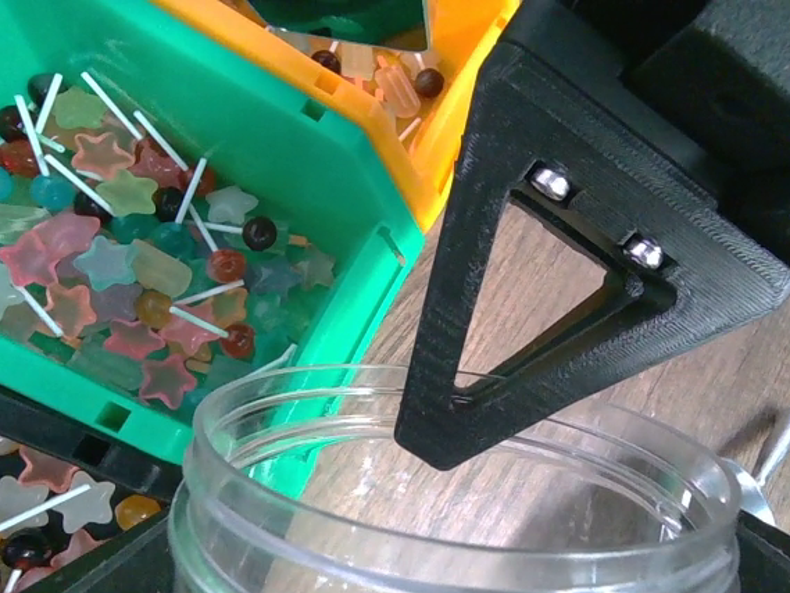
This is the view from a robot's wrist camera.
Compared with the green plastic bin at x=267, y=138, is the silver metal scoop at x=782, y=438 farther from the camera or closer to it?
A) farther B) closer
A
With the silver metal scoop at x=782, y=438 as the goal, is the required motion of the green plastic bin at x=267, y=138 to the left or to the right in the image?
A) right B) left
A
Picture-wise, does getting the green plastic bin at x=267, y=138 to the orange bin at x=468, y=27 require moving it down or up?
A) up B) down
A
